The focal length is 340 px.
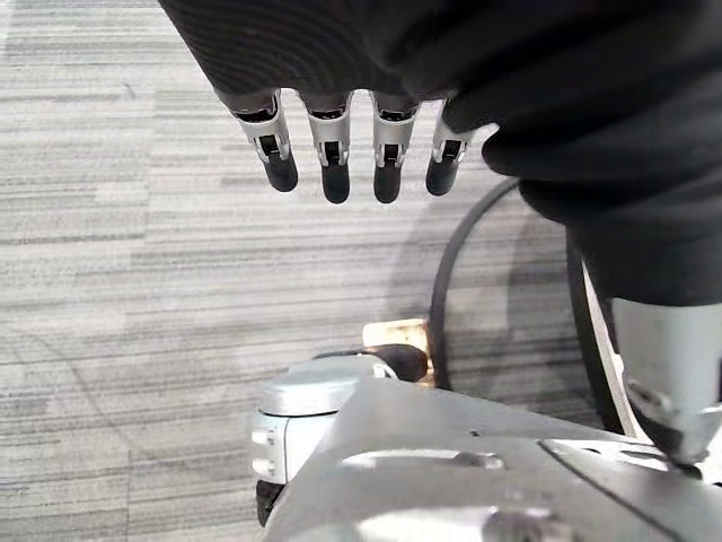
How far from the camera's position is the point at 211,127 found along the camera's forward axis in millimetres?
614

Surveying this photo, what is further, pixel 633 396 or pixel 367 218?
pixel 367 218

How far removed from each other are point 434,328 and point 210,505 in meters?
0.414

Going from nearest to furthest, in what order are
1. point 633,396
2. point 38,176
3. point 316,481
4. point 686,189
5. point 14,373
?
point 686,189 < point 633,396 < point 316,481 < point 14,373 < point 38,176

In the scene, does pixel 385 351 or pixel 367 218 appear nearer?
pixel 385 351

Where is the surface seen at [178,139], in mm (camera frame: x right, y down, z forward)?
(-338, -251, 604)

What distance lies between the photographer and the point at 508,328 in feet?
1.837

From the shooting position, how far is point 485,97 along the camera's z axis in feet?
0.193

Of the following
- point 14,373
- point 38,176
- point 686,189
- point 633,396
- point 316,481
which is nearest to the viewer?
point 686,189

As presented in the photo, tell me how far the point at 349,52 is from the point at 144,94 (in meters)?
0.747

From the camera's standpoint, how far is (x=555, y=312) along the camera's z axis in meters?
0.572

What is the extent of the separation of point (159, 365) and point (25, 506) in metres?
0.254

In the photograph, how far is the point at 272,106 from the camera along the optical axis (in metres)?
0.111

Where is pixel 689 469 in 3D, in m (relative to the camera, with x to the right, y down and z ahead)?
(0.110, 0.065, 0.117)

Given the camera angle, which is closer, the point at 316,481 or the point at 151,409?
the point at 316,481

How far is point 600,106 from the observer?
0.050 m

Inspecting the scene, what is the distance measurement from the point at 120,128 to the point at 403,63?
738 mm

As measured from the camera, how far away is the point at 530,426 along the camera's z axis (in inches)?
6.20

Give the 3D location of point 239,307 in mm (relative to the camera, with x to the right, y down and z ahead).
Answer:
(-209, 41, 544)

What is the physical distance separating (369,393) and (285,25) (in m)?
0.210

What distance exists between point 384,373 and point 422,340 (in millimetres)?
210

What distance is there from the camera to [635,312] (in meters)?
0.074

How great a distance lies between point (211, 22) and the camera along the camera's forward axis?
0.064m
